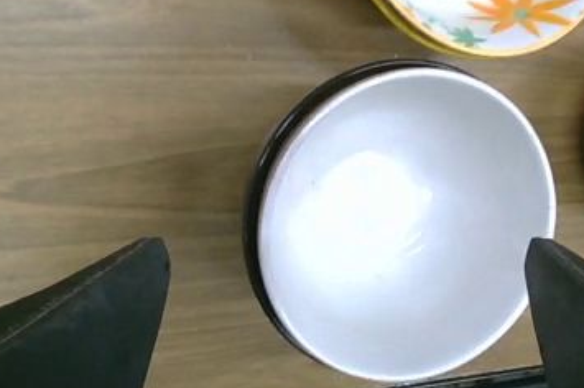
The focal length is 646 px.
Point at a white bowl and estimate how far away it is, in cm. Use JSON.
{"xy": [401, 221], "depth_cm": 28.6}
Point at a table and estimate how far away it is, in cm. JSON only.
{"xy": [42, 85], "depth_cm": 25.3}
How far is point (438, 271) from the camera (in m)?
0.275
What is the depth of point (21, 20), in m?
0.248
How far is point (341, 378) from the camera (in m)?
0.316
